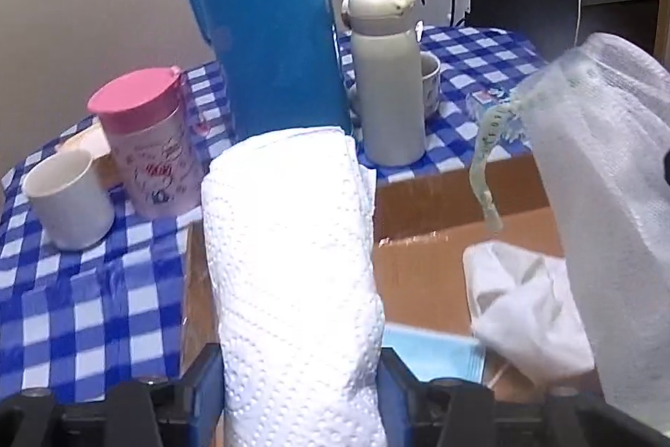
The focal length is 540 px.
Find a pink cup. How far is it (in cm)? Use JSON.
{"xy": [140, 109], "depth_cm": 47.6}
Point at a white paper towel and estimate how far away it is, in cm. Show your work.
Pixel: (288, 201)
Endpoints: (218, 320), (382, 305)
Span in the image = sqrt((382 - 218)^2 + (320 - 305)^2) = 165 px
Actual span ≈ 4.6 cm
Distance = focal length * actual span / span in the image = 540 * 4.6 / 165 = 15.1 cm
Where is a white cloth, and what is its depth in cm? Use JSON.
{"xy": [524, 314], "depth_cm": 32.2}
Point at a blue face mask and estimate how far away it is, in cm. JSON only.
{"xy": [432, 353], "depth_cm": 36.9}
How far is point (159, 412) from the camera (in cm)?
10.3
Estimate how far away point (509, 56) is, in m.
0.72
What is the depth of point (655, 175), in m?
0.14
